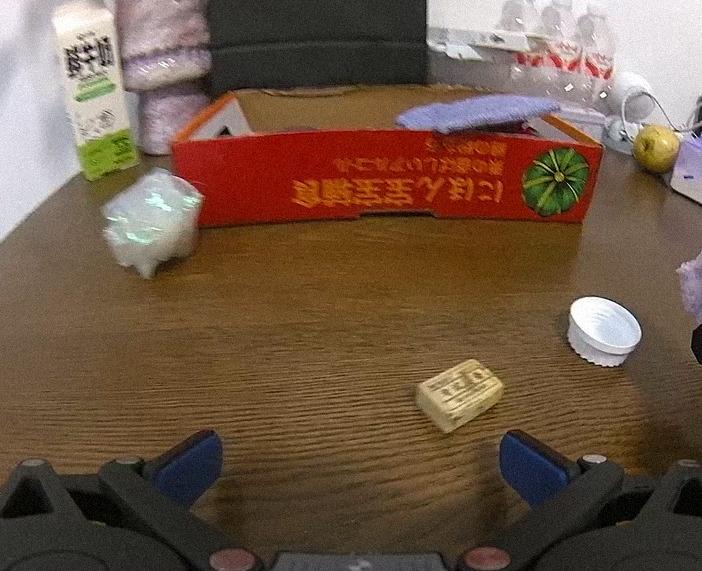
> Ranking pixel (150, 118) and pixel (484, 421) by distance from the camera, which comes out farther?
pixel (150, 118)
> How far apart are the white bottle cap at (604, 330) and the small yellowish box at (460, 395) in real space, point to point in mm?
91 mm
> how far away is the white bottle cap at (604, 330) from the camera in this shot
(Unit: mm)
192 mm
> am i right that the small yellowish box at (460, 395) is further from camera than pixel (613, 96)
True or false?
false
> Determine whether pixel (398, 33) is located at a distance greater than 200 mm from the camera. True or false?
true
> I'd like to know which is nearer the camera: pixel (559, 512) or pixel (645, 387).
pixel (559, 512)
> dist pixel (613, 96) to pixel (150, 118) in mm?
651 mm
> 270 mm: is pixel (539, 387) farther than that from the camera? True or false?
false
